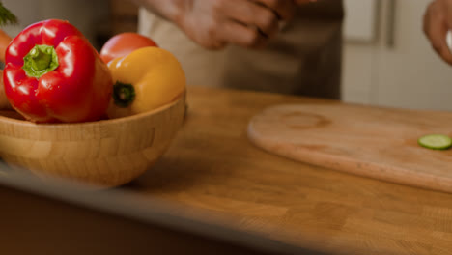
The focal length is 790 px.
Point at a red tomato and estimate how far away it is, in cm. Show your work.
Position in the image: (124, 45)
Edge pixels: (100, 52), (152, 40)
Size in the image = sqrt((152 - 100)**2 + (52 - 40)**2) = 53 px
Actual size ~ 5.3 cm
Depth = focal length * actual size / size in the image = 790 * 5.3 / 53 = 79.0 cm
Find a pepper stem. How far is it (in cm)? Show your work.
Position in the image: (40, 61)
Edge pixels: (25, 70), (55, 51)
Size in the image = sqrt((55 - 25)**2 + (70 - 51)**2) = 36 px
Actual size ~ 3.0 cm
Depth = focal length * actual size / size in the image = 790 * 3.0 / 36 = 65.8 cm
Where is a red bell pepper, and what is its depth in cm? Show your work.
Position in the image: (56, 74)
Edge pixels: (12, 42), (105, 111)
Size in the image = sqrt((105 - 12)**2 + (111 - 42)**2) = 116 px
Actual size ~ 9.9 cm
Depth = focal length * actual size / size in the image = 790 * 9.9 / 116 = 67.4 cm
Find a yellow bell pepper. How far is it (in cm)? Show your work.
Position in the image: (145, 81)
Edge pixels: (108, 109), (179, 63)
Size in the image = sqrt((179 - 108)**2 + (109 - 63)**2) = 85 px
Actual size ~ 7.8 cm
Depth = focal length * actual size / size in the image = 790 * 7.8 / 85 = 72.5 cm
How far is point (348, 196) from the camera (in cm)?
74.1
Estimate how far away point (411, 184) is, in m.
0.767
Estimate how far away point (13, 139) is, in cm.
67.6
